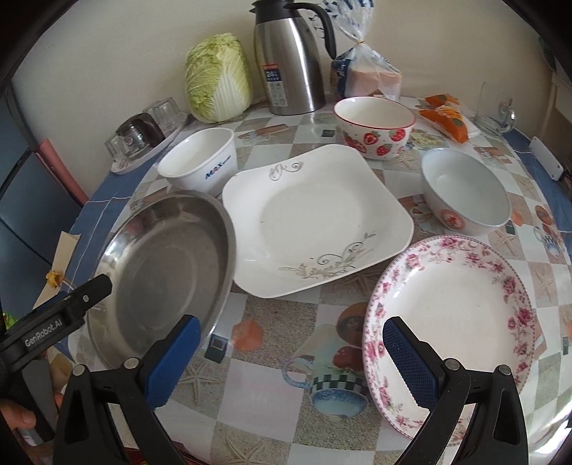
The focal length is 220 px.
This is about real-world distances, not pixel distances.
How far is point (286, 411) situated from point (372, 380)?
7.2 centimetres

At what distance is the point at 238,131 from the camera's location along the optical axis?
1.245ft

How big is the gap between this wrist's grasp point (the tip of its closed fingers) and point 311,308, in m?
0.059

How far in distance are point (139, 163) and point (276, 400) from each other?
1.851 feet

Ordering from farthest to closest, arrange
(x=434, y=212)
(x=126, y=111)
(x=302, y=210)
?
(x=126, y=111) > (x=302, y=210) > (x=434, y=212)

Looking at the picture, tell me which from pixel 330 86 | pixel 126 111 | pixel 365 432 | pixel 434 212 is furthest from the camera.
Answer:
pixel 126 111

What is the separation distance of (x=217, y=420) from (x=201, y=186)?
0.258m

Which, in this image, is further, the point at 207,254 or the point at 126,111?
the point at 126,111

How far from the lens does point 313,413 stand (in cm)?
13.6

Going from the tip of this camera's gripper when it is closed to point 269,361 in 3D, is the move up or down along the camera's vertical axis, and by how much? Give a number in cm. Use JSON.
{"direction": "down", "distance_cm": 5.4}

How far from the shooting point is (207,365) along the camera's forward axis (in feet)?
0.556

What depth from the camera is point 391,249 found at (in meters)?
0.168

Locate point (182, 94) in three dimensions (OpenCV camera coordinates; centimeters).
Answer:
(-32.0, -46.9, 47.3)

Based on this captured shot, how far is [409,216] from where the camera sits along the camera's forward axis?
0.177 metres

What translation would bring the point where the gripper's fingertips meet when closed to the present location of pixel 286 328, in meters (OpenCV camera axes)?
(-0.004, 0.028, 0.050)

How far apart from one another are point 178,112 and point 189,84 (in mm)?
200

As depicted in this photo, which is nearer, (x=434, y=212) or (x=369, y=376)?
(x=369, y=376)

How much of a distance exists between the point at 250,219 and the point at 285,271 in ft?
0.265

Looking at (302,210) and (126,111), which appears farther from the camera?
(126,111)

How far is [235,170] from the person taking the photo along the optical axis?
0.289m

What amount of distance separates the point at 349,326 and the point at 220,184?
232 millimetres

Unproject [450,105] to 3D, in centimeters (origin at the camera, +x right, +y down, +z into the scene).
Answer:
(34.1, -31.0, 29.2)

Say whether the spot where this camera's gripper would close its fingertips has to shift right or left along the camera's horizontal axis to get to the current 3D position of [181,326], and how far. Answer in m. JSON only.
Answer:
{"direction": "left", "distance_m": 0.051}

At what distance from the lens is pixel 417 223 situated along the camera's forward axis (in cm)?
20.7

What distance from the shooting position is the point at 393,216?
18.8cm

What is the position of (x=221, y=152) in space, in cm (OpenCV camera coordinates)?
(-8.3, -12.0, 23.7)

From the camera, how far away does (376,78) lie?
266 mm
